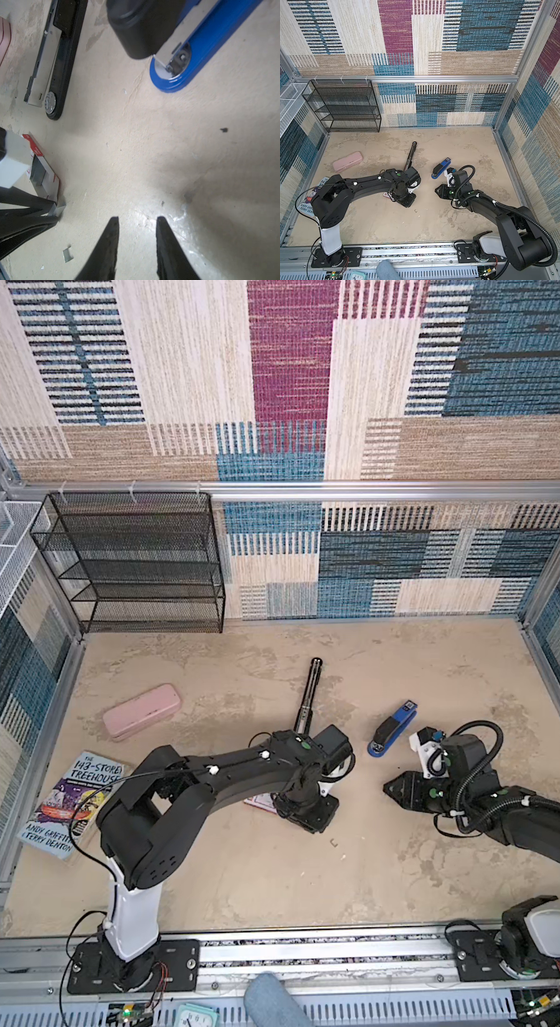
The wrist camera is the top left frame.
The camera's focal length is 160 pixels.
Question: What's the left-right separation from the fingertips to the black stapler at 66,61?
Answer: Left 9.1 centimeters.

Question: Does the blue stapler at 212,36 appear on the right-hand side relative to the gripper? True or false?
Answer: True.

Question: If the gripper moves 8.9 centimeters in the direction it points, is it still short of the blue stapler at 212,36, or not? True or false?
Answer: False.

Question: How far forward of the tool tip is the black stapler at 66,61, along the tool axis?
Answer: 16.7 centimeters.

